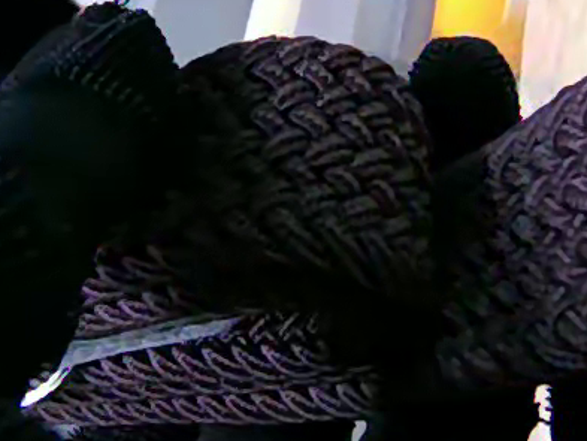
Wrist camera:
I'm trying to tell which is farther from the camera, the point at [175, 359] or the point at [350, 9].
That would be the point at [350, 9].
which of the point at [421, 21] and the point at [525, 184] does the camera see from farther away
It's the point at [421, 21].
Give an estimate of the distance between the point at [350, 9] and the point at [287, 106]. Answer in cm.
About 43 cm, straight-line.
